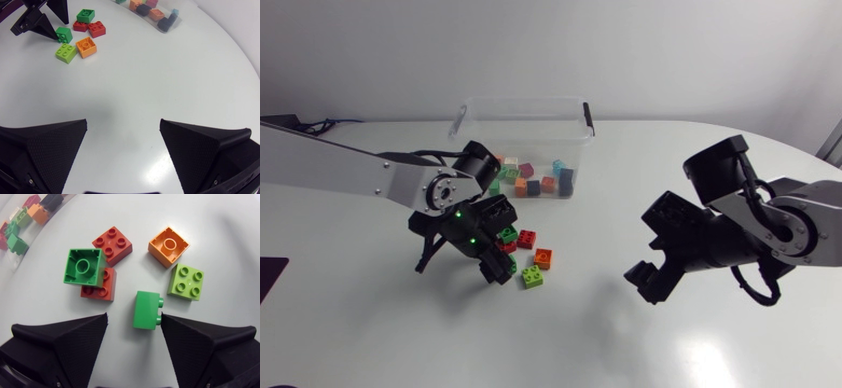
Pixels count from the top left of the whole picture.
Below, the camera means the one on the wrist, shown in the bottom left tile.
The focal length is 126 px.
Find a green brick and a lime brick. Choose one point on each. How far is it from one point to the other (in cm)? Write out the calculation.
Green brick: at (147, 309), depth ≈ 10.2 cm
Lime brick: at (186, 281), depth ≈ 11.7 cm
Gap across the image ≈ 4.7 cm
Depth gap = 11.7 - 10.2 = 1.5 cm
Total distance = √(gap across the image² + depth gap²) = √(4.7² + 1.5²) = 4.9 cm
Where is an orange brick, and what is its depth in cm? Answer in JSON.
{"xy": [168, 246], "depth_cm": 13.0}
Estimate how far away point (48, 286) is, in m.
0.139
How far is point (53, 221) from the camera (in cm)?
15.5
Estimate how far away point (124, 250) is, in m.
0.127
